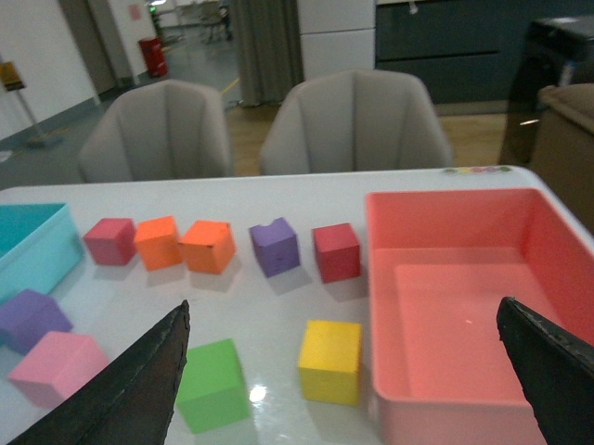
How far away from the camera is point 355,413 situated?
38.9cm

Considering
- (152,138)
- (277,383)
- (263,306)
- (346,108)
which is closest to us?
(277,383)

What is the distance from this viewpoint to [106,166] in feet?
3.513

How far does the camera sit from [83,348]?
41.5cm

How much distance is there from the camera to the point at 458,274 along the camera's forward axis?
1.746 ft

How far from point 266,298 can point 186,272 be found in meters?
0.156

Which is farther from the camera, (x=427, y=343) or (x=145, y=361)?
(x=427, y=343)

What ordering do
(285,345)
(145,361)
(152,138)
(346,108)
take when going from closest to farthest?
(145,361), (285,345), (346,108), (152,138)

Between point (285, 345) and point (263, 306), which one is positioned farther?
point (263, 306)

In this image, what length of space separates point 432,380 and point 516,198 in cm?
29.0

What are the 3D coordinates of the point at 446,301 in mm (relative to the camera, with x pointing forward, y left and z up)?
(496, -201, -101)

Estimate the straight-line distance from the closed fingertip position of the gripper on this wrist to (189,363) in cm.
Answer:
32.8

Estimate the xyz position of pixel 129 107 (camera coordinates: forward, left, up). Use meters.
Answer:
(1.071, 0.491, 0.350)

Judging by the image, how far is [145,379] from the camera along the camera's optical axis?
0.076m

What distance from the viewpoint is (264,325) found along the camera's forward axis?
500 mm

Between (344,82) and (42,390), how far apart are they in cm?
91.3

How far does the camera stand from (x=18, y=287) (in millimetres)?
535

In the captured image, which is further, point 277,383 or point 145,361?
point 277,383

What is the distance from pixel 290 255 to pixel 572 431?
1.621 feet

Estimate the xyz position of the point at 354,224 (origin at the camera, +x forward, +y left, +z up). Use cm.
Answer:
(66.3, -10.1, 0.4)

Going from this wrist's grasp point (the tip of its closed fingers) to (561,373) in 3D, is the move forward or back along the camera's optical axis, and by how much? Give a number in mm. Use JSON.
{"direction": "back", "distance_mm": 23}

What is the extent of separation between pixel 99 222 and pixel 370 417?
1.757ft

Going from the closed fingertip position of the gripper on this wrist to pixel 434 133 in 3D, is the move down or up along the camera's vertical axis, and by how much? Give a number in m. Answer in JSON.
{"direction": "up", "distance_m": 0.248}

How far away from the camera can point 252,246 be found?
589 mm

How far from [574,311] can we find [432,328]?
159mm

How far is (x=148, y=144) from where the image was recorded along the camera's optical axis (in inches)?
43.16

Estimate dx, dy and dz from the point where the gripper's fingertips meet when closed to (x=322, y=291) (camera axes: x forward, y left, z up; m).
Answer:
(0.439, -0.028, -0.072)
